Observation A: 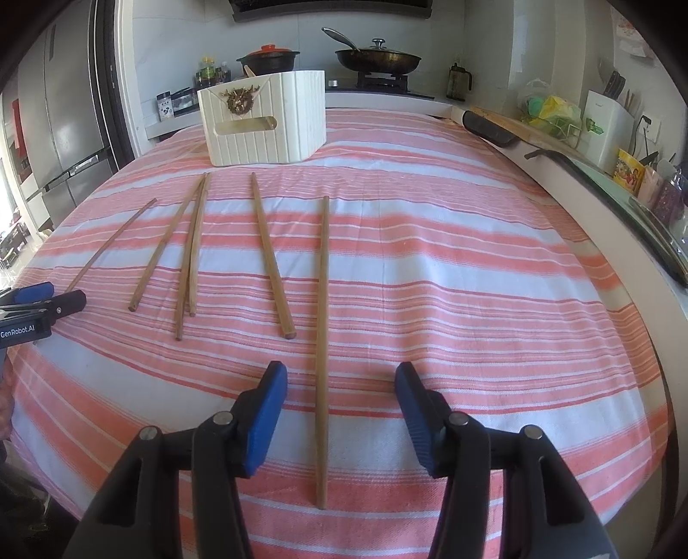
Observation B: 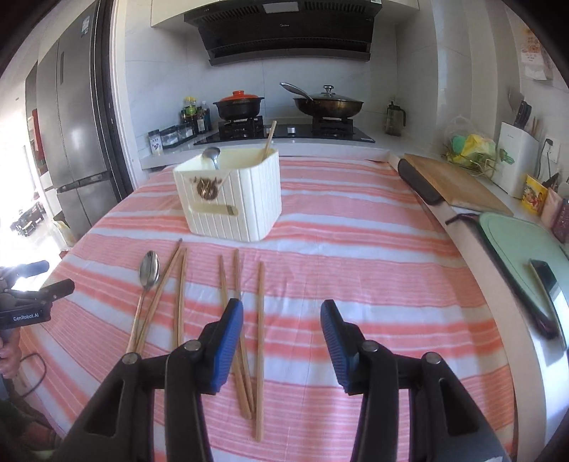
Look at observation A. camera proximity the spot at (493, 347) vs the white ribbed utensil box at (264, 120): spot at (493, 347)
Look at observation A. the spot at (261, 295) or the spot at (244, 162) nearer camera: spot at (261, 295)
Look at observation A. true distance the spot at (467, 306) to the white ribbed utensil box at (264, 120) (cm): 31
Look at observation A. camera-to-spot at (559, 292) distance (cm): 16
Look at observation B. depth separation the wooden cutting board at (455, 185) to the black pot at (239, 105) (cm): 46
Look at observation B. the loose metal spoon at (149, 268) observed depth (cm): 29
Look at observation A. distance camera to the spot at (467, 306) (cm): 15
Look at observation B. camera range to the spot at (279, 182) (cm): 39
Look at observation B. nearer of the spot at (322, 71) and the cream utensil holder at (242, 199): cream utensil holder at (242, 199)
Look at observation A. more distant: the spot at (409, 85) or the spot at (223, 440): spot at (409, 85)
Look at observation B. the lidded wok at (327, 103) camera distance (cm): 73
